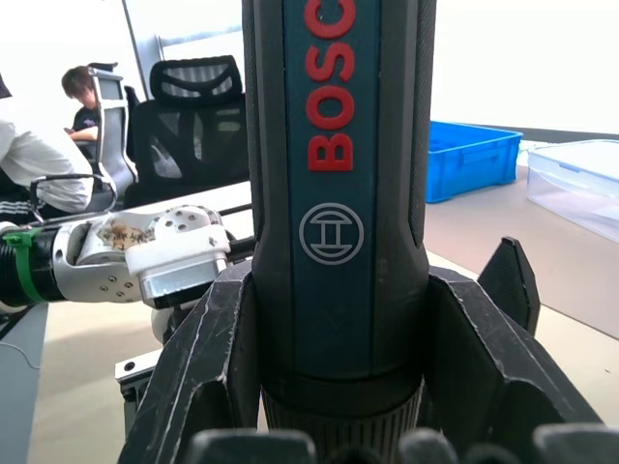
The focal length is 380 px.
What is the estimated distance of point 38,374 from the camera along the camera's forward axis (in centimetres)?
28.8

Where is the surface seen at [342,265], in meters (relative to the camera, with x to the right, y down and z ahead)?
(0.006, 0.006, 0.068)

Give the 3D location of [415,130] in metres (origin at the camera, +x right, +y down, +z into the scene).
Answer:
(0.019, -0.017, 0.065)

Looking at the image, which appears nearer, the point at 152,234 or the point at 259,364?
the point at 259,364

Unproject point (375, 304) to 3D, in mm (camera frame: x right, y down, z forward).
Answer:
(13, 14, 70)

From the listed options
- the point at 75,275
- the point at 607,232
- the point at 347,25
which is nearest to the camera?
the point at 347,25

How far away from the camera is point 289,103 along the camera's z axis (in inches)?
2.49

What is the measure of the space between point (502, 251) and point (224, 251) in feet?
0.395

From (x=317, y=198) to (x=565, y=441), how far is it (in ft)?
0.156

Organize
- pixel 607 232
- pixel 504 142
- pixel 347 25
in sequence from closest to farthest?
pixel 347 25 < pixel 607 232 < pixel 504 142

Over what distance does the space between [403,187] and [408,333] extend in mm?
30

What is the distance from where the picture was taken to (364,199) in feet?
0.212

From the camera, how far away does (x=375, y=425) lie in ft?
0.252

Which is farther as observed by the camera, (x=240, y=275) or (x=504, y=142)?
(x=504, y=142)

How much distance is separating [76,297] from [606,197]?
20.31 inches

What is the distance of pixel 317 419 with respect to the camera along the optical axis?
7.7 cm

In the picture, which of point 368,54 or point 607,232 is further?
point 607,232

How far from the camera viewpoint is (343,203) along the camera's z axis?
65 mm

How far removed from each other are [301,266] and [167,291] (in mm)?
115

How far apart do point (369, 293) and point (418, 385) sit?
1.16 inches

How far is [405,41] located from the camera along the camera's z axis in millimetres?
61

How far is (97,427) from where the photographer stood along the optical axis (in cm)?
23.8

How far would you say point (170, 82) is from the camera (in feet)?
4.595
